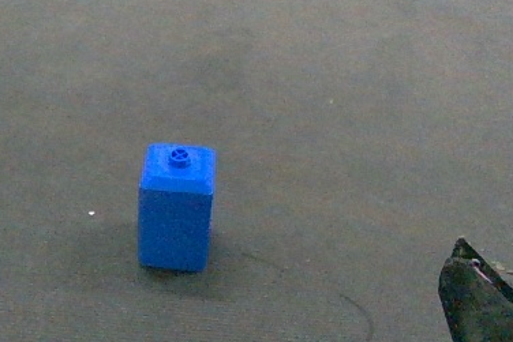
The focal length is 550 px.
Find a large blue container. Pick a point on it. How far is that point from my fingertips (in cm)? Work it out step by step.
Where the fingertips would meet: at (223, 230), depth ≈ 10.0 cm
Large blue container: at (178, 183), depth ≈ 32.8 cm
Forward = object depth − fingertip depth = 32.8 − 10.0 = 22.8 cm
Right of the fingertips ≈ -0.7 cm
Down from the fingertips ≈ 2.3 cm
Distance = √(forward² + right² + down²) = √(22.8² + (-0.7)² + 2.3²) = 22.9 cm
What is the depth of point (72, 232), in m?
0.39
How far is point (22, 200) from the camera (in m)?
0.41
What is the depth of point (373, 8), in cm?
81.9
